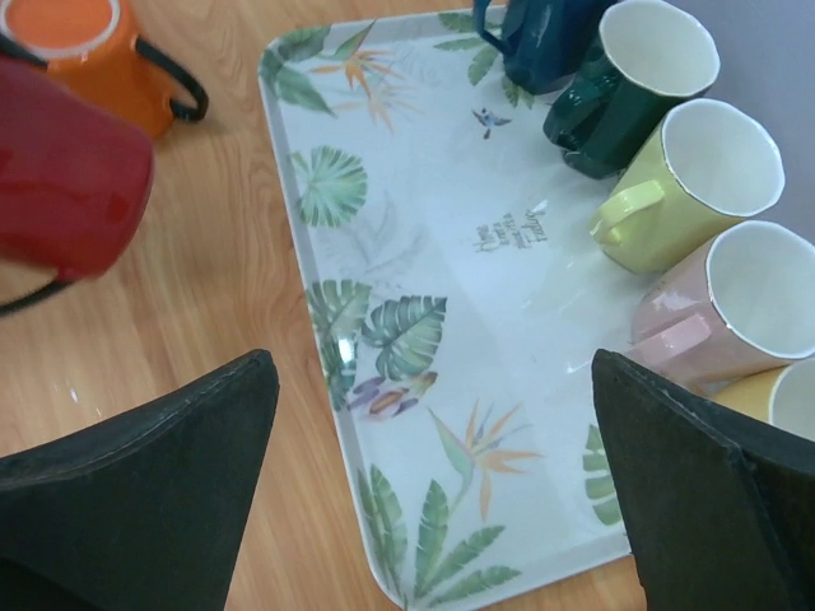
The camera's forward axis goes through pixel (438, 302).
Tell me the x, y, z offset in centimeters from the gripper's fingertips to the handle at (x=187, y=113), along camera axes x right, y down, z forward.
(-18.2, -15.9, 25.8)
